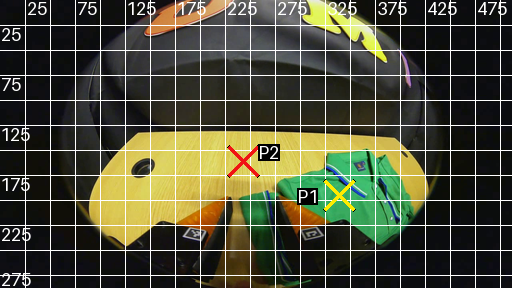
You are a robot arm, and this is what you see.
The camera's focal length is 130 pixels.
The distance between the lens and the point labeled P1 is 143 mm.
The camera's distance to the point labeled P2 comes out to 199 mm.
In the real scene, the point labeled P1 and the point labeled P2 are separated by 161 mm, point to point.
